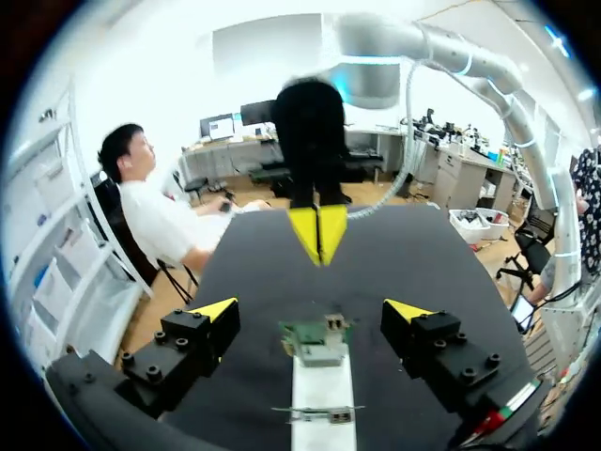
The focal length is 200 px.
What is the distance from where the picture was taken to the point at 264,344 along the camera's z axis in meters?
0.279

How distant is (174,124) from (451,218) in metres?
3.472

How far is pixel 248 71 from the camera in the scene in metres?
2.023

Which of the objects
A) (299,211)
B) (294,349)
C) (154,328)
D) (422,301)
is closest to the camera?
(299,211)

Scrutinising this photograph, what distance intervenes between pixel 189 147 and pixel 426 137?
119.99 inches

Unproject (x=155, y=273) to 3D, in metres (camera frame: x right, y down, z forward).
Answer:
(-1.343, 0.384, 1.304)

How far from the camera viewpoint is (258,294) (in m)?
0.362

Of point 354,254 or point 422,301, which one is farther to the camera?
point 354,254

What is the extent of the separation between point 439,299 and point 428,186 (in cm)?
252.6

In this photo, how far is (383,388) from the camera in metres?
0.203

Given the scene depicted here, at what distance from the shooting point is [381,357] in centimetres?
24.6

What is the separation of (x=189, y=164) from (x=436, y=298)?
3143 mm

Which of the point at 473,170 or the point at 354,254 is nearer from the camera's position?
the point at 354,254

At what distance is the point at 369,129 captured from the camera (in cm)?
211.5

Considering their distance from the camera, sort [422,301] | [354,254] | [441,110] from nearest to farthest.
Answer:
[422,301]
[354,254]
[441,110]

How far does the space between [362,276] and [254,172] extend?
0.957ft

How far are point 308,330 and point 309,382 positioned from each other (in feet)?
0.448

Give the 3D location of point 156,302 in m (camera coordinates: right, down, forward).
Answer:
(-1.205, 0.568, 1.129)

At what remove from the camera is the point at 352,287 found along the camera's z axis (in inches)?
14.36

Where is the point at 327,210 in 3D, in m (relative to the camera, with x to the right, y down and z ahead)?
(0.014, -0.015, 0.159)

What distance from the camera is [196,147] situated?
2145 millimetres

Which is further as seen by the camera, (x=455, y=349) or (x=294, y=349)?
(x=294, y=349)

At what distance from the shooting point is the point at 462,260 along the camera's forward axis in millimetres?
380
